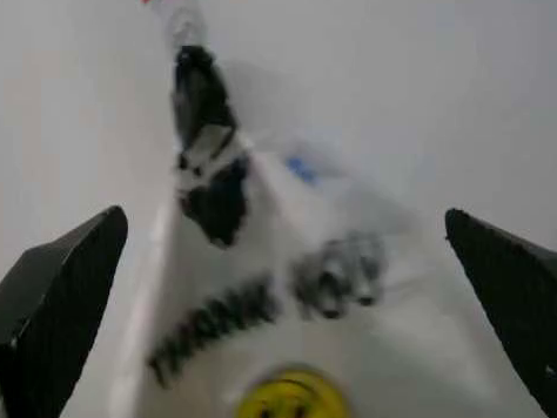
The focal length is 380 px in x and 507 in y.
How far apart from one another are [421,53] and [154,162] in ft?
0.806

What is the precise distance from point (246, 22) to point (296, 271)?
0.551ft

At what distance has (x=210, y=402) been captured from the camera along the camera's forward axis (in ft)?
1.193

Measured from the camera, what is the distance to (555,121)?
311mm

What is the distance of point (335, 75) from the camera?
329 mm

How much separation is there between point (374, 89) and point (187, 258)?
0.196m

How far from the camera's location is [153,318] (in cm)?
32.5

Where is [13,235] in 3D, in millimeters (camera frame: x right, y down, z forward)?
(-291, 22, 392)

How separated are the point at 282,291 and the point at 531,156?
214 millimetres

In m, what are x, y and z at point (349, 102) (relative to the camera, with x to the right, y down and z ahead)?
(0.060, -0.067, 0.330)

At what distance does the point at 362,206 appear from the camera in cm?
33.7

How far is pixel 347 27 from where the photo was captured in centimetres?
32.4

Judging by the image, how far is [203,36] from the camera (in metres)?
0.340

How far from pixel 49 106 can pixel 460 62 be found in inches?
14.99

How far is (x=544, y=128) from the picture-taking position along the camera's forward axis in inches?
12.31

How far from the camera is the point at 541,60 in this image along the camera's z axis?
1.010ft

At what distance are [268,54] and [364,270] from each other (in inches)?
6.29

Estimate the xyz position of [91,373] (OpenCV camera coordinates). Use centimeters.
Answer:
(-20.5, 13.5, 39.7)
